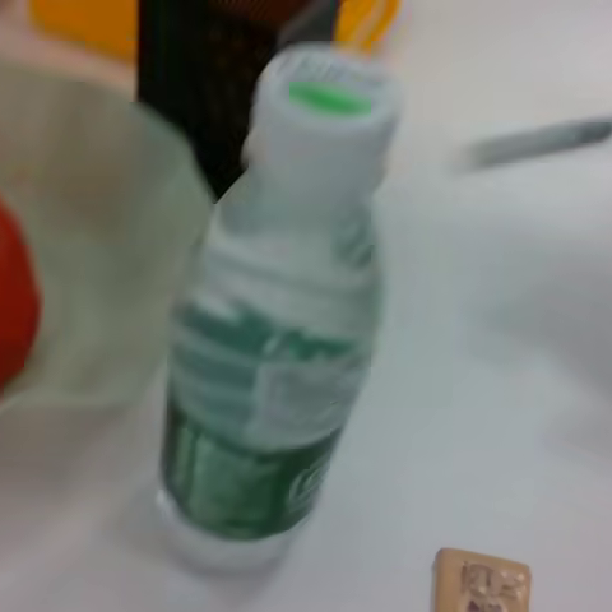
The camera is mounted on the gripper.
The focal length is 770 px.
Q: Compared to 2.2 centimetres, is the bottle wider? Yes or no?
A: yes
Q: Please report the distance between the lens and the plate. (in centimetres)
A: around 37.5 centimetres
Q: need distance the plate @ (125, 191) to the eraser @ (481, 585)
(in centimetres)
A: around 23.4 centimetres
